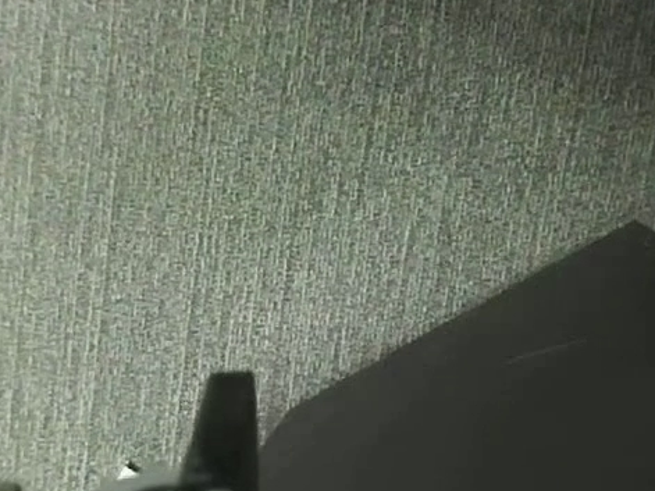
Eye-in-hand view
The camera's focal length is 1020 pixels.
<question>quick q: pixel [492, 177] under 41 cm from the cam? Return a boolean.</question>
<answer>False</answer>
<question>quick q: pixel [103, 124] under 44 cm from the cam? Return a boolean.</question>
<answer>False</answer>
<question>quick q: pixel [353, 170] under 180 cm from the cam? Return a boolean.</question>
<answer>True</answer>
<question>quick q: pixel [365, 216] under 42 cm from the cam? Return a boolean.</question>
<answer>False</answer>
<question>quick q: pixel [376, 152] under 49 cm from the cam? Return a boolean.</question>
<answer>False</answer>
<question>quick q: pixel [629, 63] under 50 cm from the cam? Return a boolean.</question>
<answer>False</answer>
